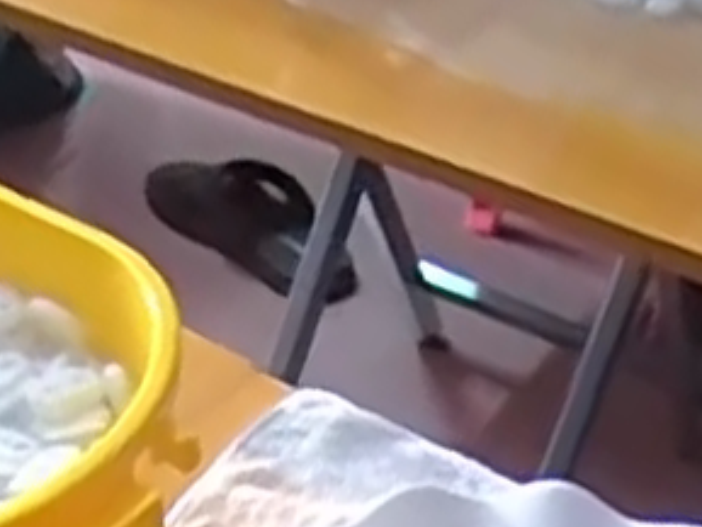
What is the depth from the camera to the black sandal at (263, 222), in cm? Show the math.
Opposite edges: (154, 167), (356, 289)
Physical span across the line of sight ≈ 22.6 cm
Span in the image = sqrt((356 - 154)^2 + (289 - 167)^2) = 236 px
Focal length ≈ 1540 px
Depth = focal length * physical span / span in the image = 1540 * 22.6 / 236 = 147.5 cm
